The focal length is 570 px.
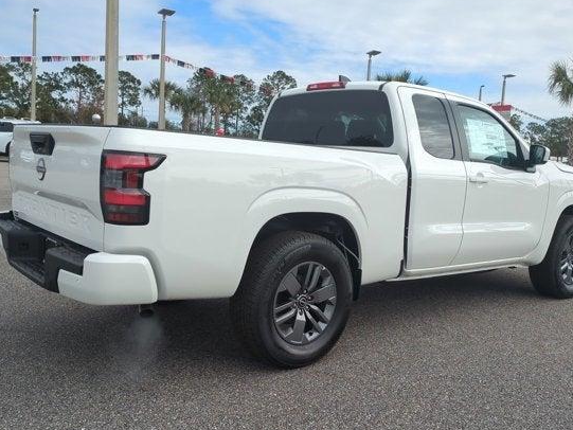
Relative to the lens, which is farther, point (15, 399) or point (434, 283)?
point (434, 283)

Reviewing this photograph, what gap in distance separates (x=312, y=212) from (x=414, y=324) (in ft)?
5.35

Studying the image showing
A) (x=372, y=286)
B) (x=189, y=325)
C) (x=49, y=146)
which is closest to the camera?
(x=49, y=146)

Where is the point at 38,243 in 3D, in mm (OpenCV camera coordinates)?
(-1482, 167, 3385)

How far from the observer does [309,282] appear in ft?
11.4

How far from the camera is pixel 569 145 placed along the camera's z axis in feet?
85.0

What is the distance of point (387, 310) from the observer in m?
4.87

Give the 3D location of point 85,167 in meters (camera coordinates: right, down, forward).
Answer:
(-1.04, -0.24, 2.91)

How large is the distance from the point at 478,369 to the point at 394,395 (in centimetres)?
74

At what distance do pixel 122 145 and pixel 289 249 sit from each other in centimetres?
112

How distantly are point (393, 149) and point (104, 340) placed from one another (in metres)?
2.39

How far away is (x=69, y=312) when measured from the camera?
438 cm

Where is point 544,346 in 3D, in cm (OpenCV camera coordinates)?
(185, 94, 406)

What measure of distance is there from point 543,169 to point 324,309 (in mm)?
2790

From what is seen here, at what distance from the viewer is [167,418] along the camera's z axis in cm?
281

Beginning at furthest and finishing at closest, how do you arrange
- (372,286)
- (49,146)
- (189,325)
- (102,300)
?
(372,286), (189,325), (49,146), (102,300)

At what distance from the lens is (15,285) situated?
16.6 feet

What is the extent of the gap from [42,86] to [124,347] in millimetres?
72027

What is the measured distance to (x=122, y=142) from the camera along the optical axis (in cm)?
272

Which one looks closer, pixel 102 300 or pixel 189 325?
pixel 102 300

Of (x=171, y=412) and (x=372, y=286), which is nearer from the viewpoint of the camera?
(x=171, y=412)

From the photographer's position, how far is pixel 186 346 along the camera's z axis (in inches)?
149

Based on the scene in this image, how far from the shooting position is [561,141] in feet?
259
